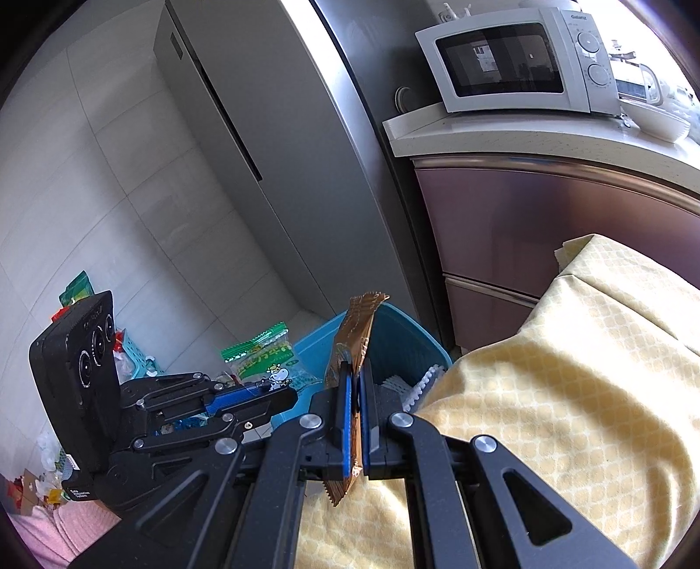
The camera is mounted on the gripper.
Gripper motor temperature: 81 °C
### Tell me how much more distant the spot at (135, 354) is than the blue trash bin at (407, 341).
22.1 in

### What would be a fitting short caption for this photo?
Gripper holding a wrapper over a bin

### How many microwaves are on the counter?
There is one microwave on the counter.

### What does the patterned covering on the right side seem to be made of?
Fabric

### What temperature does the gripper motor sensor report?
81 °C

